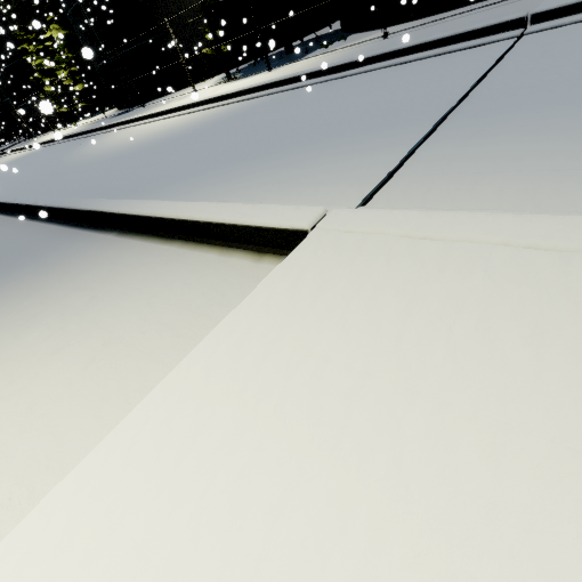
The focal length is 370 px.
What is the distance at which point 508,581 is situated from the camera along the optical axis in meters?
1.18

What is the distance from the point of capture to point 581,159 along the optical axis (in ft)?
11.2

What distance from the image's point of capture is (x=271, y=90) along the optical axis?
37.8 ft

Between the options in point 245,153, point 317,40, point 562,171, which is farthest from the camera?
point 317,40

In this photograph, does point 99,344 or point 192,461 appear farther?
point 99,344

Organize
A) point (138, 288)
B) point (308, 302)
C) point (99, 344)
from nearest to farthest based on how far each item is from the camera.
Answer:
point (308, 302) → point (99, 344) → point (138, 288)

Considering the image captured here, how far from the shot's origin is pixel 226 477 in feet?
5.59

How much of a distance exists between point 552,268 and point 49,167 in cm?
1839

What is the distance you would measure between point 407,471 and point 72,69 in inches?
1519

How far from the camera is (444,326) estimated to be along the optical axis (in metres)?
2.04

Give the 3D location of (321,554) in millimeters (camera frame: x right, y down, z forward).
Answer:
(110, 985, 1363)

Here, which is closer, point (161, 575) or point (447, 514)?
point (447, 514)

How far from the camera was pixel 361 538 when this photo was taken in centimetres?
138

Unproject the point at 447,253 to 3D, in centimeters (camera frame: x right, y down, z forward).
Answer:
(105, -25, 252)

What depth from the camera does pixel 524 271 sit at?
219 cm

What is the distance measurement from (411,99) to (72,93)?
122 ft

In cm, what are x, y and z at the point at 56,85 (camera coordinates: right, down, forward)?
(-2047, -1794, 3096)

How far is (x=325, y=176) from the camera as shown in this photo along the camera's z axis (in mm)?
4900

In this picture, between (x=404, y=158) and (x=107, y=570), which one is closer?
(x=107, y=570)

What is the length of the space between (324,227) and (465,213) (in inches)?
43.3

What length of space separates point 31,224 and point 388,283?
10.00 meters

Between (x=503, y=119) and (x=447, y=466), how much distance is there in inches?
181

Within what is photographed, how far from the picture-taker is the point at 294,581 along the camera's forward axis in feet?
4.35
